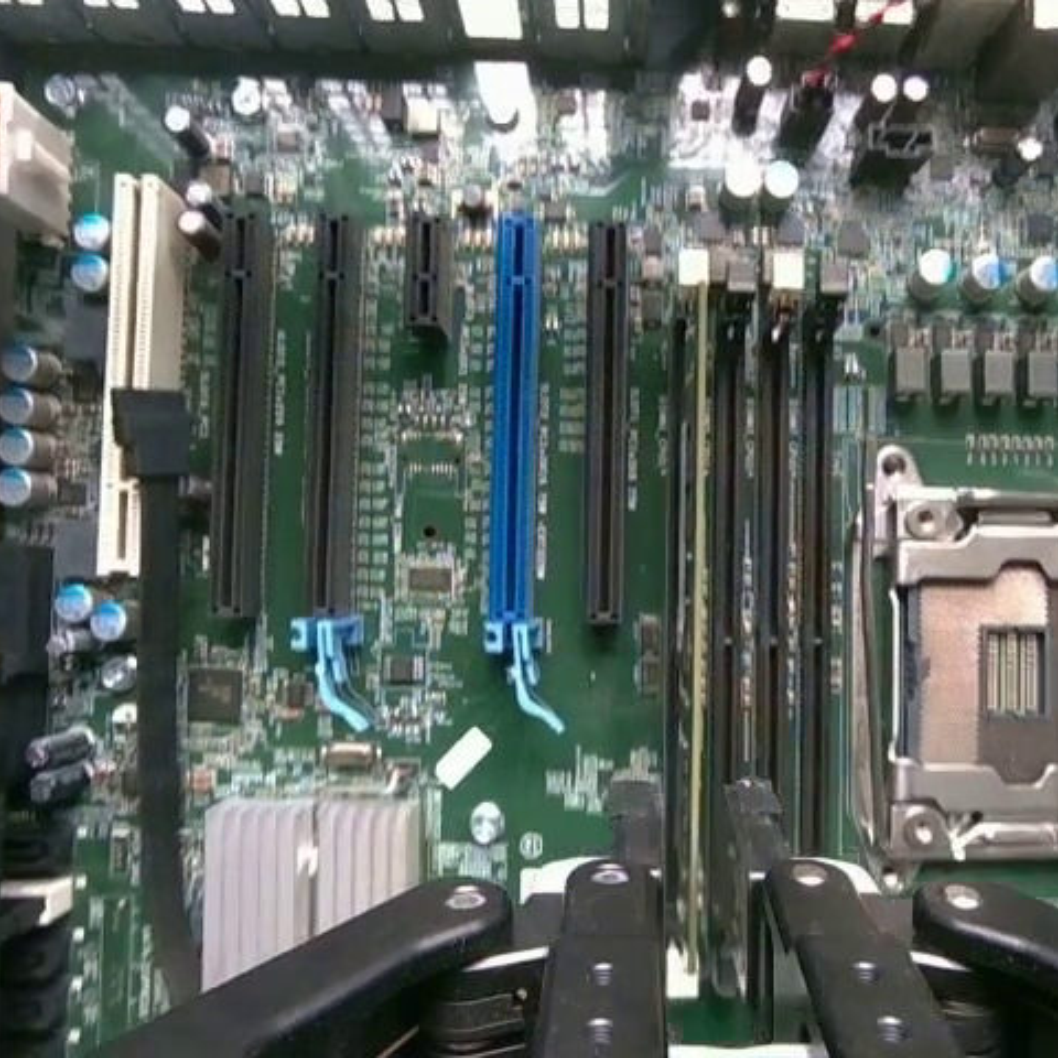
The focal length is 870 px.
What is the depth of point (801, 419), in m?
0.20
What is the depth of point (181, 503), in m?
0.19
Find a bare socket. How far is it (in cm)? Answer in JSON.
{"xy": [1017, 664], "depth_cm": 20.1}
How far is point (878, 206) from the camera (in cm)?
20.7
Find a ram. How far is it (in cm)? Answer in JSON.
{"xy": [697, 620], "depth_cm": 19.6}
